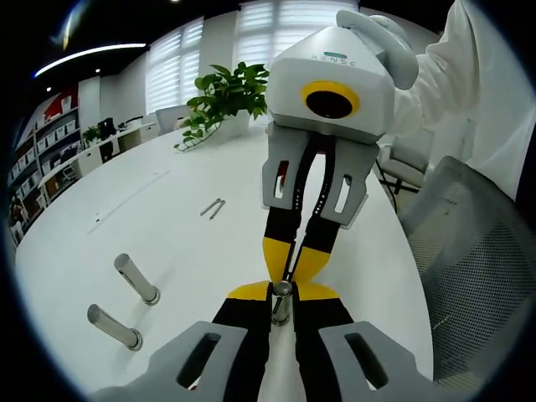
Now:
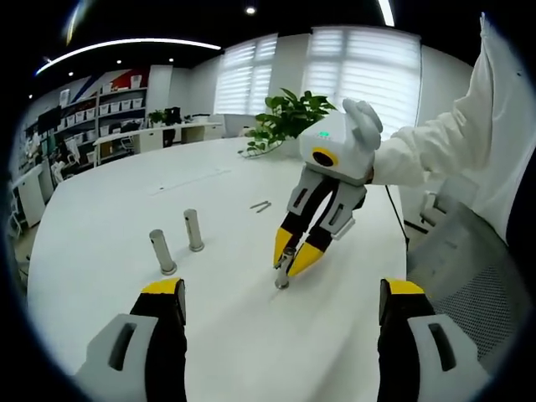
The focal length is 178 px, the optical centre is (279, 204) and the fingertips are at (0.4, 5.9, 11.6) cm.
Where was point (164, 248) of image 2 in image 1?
[111, 323]
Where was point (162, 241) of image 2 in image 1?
[103, 318]
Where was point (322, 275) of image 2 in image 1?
[324, 282]
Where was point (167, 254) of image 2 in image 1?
[119, 327]
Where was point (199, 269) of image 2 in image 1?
[164, 328]
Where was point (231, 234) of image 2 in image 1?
[186, 261]
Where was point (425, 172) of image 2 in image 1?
[422, 119]
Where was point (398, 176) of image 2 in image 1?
[397, 124]
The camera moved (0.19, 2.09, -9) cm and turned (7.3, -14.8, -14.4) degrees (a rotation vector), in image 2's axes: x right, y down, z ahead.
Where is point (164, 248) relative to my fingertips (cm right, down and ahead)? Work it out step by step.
Match in image 1: (111, 323)
Lens distortion: too large to triangulate
Estimated depth ~ 18.5 cm
Right of the camera ~ -14.4 cm
Down from the camera ~ 5.5 cm
From the fingertips = (right, down, depth) - fingertips = (-14.4, 5.5, 18.5) - (0.4, 5.9, 11.6) = (-14.8, -0.4, 6.9) cm
Between the fingers? no
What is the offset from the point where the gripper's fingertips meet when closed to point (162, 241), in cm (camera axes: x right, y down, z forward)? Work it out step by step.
Match in image 1: (103, 318)
Lens distortion: too large to triangulate
Estimated depth ~ 18.0 cm
Right of the camera ~ -14.4 cm
Down from the camera ~ 4.6 cm
From the fingertips = (right, down, depth) - fingertips = (-14.4, 4.6, 18.0) - (0.4, 5.9, 11.6) = (-14.8, -1.3, 6.4) cm
Between the fingers? no
